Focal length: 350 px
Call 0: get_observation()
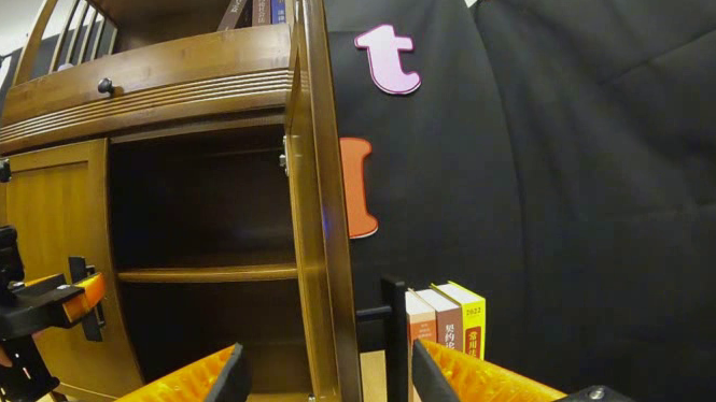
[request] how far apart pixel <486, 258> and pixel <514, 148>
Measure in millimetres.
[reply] 409
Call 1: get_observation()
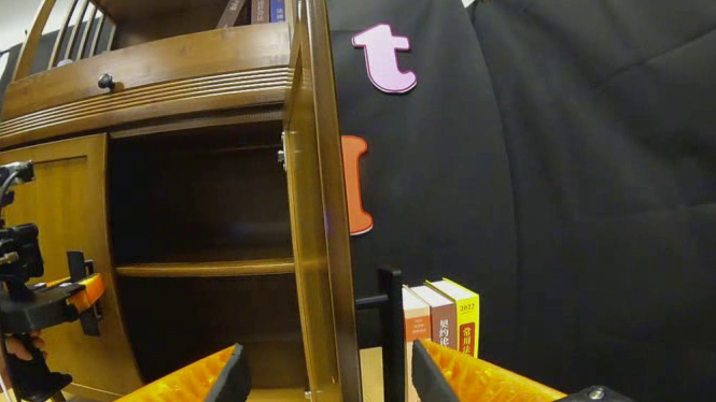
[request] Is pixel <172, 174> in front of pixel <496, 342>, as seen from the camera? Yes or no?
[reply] yes
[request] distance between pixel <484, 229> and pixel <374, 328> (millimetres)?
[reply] 442
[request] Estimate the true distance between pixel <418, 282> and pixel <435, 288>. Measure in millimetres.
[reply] 360
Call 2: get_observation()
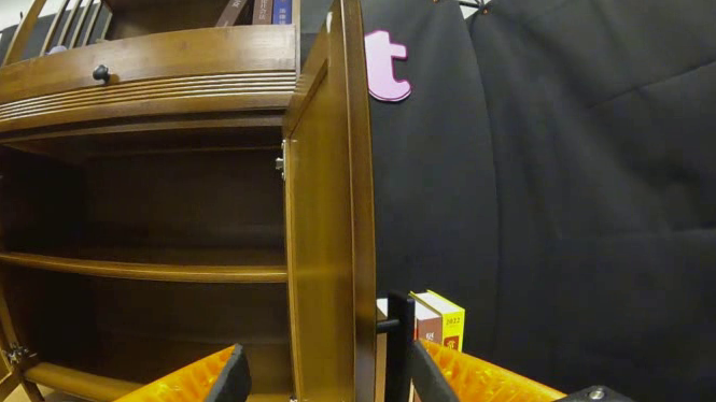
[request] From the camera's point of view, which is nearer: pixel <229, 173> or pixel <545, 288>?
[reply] pixel <229, 173>
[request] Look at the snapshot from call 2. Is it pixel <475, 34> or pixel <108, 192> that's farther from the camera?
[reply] pixel <475, 34>
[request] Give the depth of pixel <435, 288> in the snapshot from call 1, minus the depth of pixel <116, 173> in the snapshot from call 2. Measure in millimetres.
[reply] -101
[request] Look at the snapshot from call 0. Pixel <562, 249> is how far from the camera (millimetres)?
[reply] 823
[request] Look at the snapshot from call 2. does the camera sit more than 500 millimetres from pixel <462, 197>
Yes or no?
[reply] yes
